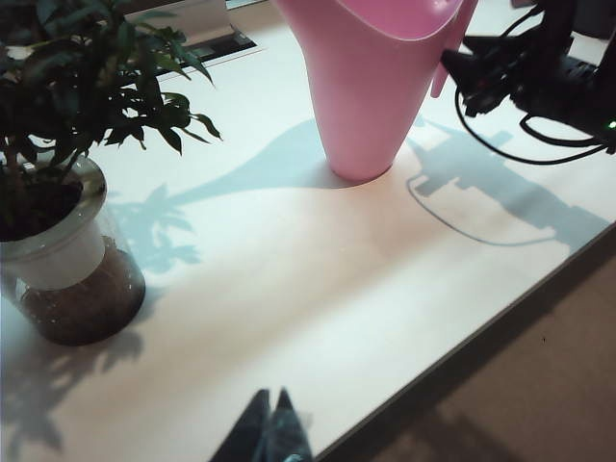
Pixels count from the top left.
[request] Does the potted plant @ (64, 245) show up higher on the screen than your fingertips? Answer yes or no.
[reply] Yes.
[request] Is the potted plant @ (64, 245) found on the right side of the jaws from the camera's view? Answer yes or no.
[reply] No.
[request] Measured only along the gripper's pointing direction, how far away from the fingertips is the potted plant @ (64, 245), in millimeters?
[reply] 199 millimetres.
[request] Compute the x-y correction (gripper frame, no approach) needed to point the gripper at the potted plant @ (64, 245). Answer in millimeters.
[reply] 169 millimetres to the left, 79 millimetres down.
